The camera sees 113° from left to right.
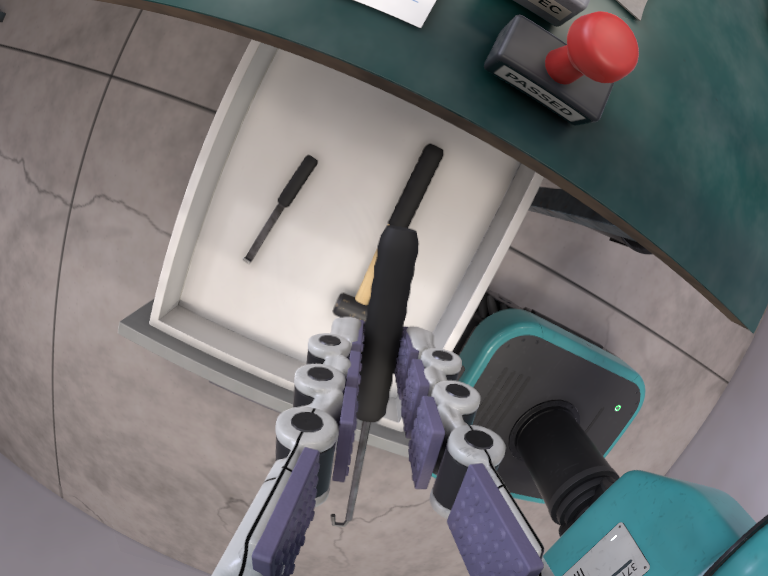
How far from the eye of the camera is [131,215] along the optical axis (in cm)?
90.9

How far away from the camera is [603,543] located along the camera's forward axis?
0.448m

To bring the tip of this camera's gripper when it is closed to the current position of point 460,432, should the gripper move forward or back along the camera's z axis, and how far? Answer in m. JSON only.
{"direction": "back", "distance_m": 0.054}

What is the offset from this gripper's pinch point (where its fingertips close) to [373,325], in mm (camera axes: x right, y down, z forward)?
(-3, -16, 5)

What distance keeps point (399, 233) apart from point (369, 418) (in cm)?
8.1

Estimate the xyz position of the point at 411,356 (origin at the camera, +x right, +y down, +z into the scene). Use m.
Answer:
(0.010, 0.025, 0.140)

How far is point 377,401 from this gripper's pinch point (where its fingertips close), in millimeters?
23

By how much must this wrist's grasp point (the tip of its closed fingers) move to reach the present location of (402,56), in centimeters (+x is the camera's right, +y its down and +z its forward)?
(1.1, -14.6, 2.5)

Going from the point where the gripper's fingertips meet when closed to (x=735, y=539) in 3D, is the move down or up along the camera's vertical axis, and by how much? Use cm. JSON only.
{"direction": "down", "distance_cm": 29.3}

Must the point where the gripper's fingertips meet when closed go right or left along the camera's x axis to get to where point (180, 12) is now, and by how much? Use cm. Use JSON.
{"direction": "left", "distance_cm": 11.9}

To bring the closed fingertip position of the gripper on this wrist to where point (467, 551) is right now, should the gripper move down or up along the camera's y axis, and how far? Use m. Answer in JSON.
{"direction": "down", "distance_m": 0.031}

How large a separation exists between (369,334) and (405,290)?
0.023 m

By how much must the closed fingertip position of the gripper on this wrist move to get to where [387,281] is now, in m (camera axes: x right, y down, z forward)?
(0.003, -0.033, -0.001)

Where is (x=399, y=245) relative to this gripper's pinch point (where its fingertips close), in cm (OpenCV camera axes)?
(0.7, -4.6, -0.5)

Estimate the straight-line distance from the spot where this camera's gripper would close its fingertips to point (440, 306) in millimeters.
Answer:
358

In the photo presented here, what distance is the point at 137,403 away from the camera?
1.077 meters

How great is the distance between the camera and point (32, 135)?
0.808 m

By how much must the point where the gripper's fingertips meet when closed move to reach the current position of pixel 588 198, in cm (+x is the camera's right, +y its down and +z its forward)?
(12.5, -8.4, 6.2)

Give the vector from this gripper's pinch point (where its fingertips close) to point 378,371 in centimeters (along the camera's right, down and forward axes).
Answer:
(-0.1, 0.4, 1.0)
